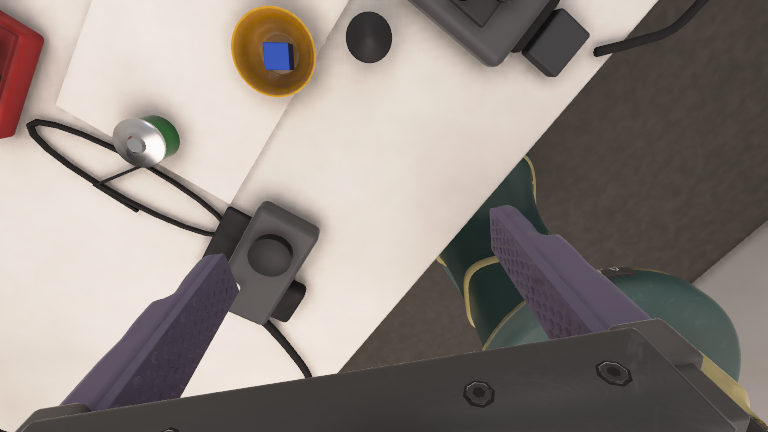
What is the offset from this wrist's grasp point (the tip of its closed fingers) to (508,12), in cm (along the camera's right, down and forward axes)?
(17.3, -28.1, 31.5)

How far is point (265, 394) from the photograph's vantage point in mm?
62

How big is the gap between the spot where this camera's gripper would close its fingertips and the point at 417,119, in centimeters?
44.5

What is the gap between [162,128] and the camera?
516 mm

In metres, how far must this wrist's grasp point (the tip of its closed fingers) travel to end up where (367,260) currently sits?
0.51

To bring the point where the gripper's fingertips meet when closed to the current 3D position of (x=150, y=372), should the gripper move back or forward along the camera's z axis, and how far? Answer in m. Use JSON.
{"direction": "back", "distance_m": 0.055}

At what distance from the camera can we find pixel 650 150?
1.39 meters

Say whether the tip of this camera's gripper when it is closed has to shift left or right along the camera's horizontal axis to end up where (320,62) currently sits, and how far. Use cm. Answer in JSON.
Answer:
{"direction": "left", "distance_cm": 8.3}

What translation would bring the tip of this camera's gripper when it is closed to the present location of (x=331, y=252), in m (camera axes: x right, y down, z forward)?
(-0.085, 0.051, 0.496)

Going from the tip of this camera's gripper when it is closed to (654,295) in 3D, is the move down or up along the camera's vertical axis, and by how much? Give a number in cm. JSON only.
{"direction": "down", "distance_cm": 7.7}

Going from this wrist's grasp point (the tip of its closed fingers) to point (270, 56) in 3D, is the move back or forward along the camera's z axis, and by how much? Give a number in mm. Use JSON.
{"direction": "forward", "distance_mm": 323}

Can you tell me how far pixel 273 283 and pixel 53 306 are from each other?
43.7 cm

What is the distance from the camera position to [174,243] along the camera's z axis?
2.061ft

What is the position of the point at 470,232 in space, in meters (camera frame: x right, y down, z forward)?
(0.239, 0.046, 0.986)

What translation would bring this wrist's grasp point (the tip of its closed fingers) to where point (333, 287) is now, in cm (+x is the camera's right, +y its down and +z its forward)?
(-8.6, 12.1, 52.6)

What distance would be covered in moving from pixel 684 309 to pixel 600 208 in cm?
119.6

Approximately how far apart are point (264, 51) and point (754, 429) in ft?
2.20

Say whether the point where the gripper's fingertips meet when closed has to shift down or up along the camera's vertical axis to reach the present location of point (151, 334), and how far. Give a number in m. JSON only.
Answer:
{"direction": "down", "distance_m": 0.020}

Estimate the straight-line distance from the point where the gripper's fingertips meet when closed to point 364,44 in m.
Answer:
0.39

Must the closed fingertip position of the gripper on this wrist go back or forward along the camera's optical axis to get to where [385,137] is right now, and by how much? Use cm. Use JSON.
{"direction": "forward", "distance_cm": 41.7}
